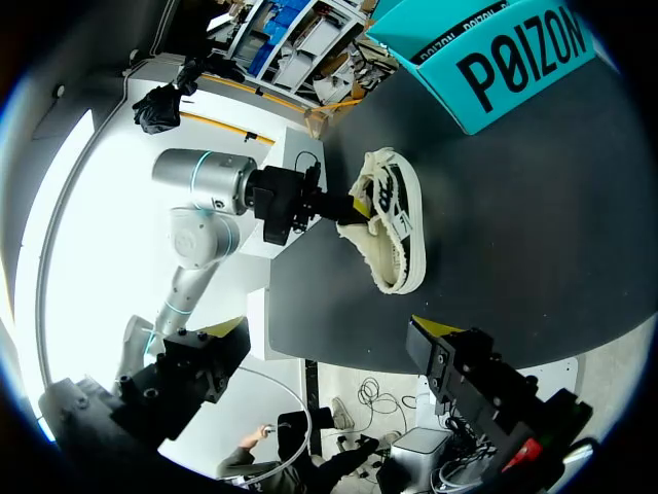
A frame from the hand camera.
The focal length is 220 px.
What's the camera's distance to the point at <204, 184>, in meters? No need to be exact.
0.27
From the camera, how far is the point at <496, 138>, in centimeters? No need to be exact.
22
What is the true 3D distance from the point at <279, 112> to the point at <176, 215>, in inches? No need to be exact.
88
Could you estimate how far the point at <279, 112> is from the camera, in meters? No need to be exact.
2.01
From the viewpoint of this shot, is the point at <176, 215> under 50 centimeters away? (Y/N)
Y.
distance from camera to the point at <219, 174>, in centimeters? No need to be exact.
27
